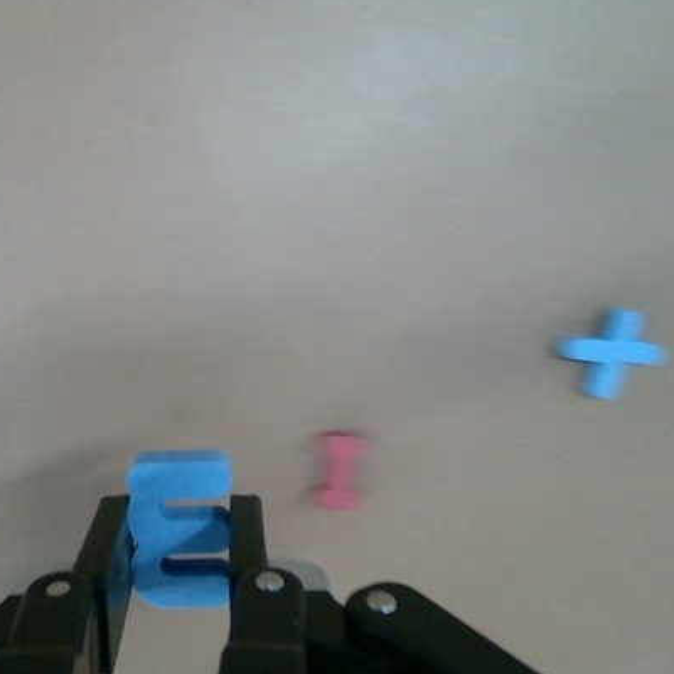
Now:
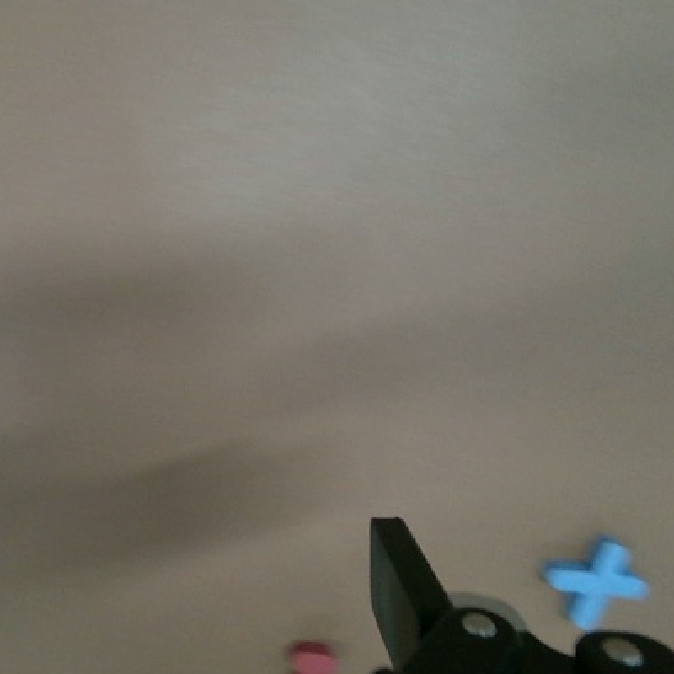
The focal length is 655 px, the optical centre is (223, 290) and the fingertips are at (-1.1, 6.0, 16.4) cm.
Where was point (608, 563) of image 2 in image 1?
[622, 331]
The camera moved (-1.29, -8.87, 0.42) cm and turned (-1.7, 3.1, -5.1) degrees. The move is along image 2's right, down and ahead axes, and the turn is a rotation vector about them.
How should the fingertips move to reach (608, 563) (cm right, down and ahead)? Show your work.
Match in image 1: (622, 331)
Lens distortion: small
With the camera's turn undone = (622, 331) rotated by (1.7, -3.1, 5.1) degrees = (570, 343)
Shift in y = 343 - 563 = -220 px
Pixels from centre = 343 - 290 = 53 px
Depth = (focal length * move down - pixels from centre * move ahead) / shift = (655 * (-8.87) - 53 * 0.42) / (-220) = (-5809.85 - 22.26) / (-220) = -5832.11 / (-220) = 26.5 cm
Right of the camera ≈ 15.8 cm
Down from the camera ≈ 11.2 cm
From the fingertips = (right, down, depth) - fingertips = (15.8, 11.2, 26.5) - (-1.1, 6.0, 16.4) = (16.9, 5.2, 10.1) cm
If I closed now, would that point be between the fingertips? no
